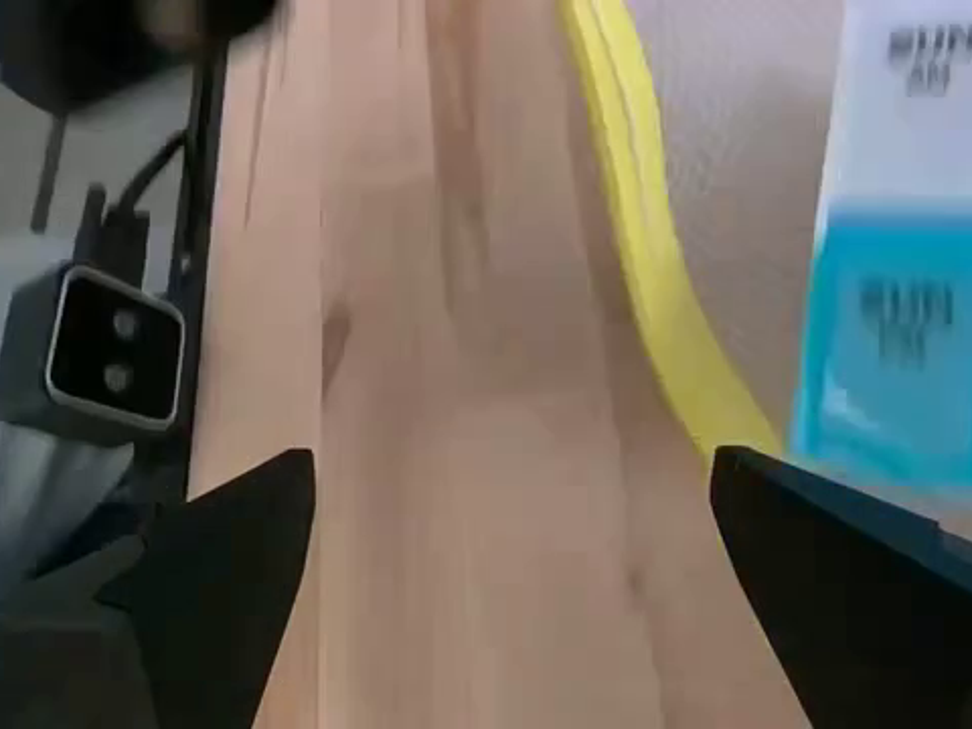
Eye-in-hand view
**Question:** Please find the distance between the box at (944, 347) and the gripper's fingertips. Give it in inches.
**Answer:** 2.7

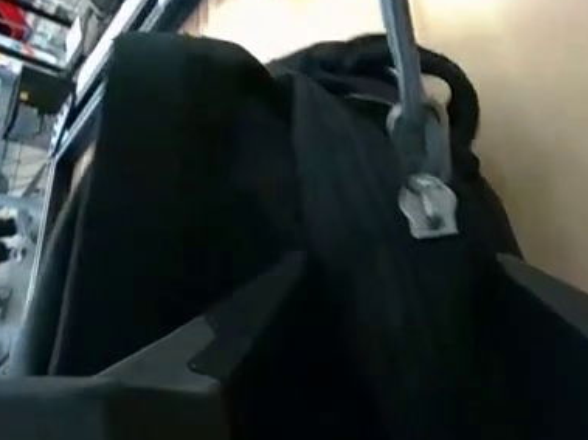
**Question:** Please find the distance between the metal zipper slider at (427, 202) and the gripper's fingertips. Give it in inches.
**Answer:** 0.8

